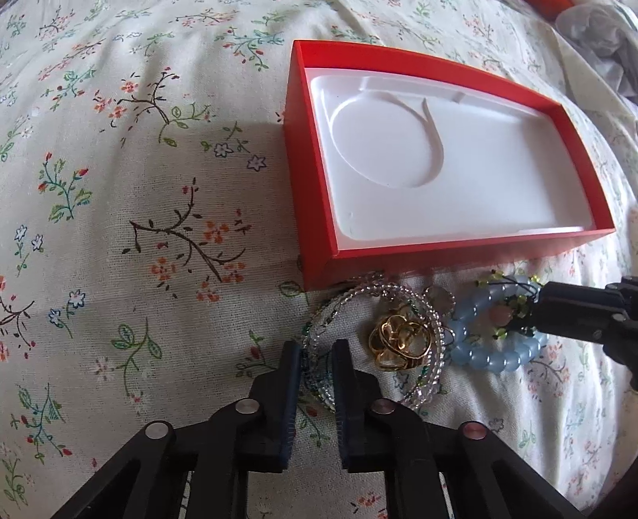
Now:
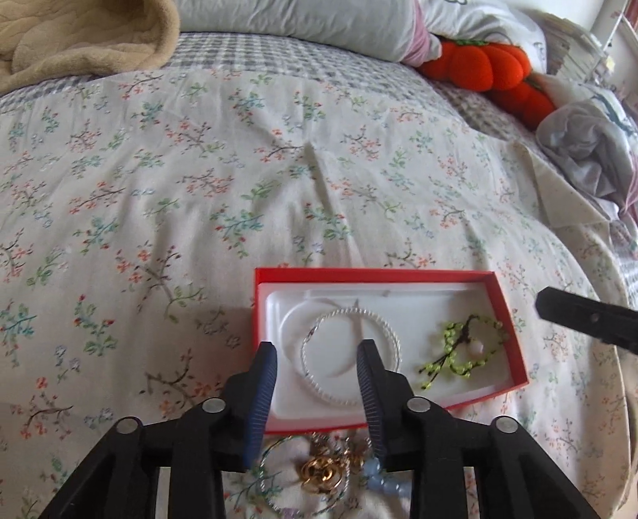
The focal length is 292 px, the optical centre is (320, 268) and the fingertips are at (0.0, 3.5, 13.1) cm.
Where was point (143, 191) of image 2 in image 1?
[128, 35]
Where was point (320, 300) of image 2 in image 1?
[379, 96]
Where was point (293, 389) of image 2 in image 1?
[360, 200]
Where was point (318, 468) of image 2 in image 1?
[391, 333]
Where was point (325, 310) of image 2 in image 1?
[386, 107]
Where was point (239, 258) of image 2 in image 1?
[257, 70]
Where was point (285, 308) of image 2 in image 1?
[335, 100]
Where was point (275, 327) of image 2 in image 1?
[325, 123]
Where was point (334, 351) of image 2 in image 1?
[406, 156]
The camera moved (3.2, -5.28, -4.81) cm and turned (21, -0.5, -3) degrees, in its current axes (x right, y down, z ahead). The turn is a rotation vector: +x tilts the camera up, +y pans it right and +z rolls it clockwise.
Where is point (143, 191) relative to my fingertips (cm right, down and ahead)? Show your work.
Match in image 1: (128, 35)
Lens distortion: too large to triangulate
Depth ≈ 23.8 cm
Right of the camera ≈ -17.1 cm
Down from the camera ≈ -7.4 cm
From the fingertips = (right, down, depth) − fingertips = (-17.1, -7.4, 23.8) − (0.0, 3.5, 13.1) = (-17.1, -10.9, 10.7) cm
If I closed now, would that point be between the fingertips? no
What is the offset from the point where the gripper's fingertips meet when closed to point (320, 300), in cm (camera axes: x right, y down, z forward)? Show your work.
Match in image 1: (379, 96)
Lens distortion: too large to triangulate
Depth ≈ 18.6 cm
Right of the camera = (x − centre x) × depth ÷ focal length = (320 − 320) × 18.6 ÷ 292 = 0.0 cm
Down from the camera = (y − centre y) × depth ÷ focal length = (300 − 268) × 18.6 ÷ 292 = 2.0 cm
From the fingertips = (right, down, depth) − fingertips = (0.0, 2.0, 18.6) − (0.0, 3.5, 13.1) = (0.0, -1.5, 5.5) cm
If I closed now, would that point be between the fingertips? no
